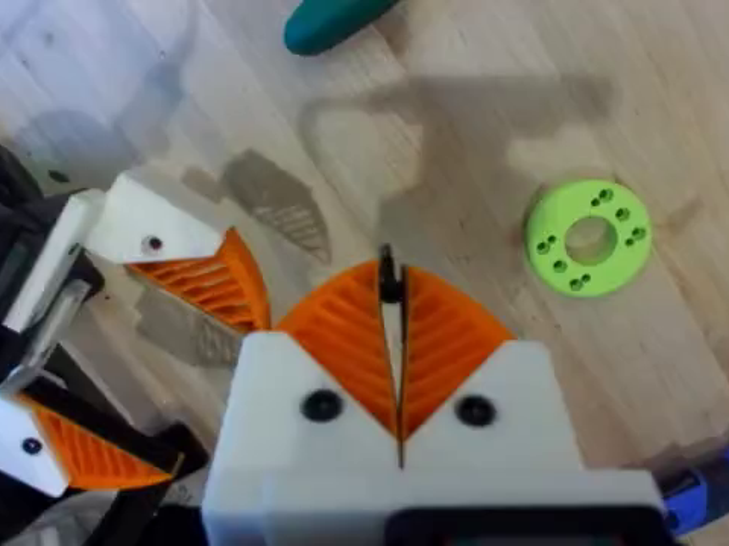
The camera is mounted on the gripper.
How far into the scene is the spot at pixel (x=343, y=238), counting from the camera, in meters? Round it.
That's 0.43 m.
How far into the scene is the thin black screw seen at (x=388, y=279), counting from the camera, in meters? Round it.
That's 0.18 m.
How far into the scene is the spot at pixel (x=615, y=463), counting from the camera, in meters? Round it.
That's 0.47 m.
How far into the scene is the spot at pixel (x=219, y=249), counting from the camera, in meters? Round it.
That's 0.26 m.
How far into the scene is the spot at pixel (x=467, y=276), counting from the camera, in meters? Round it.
That's 0.43 m.
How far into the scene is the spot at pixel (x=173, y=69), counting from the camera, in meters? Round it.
That's 0.40 m.
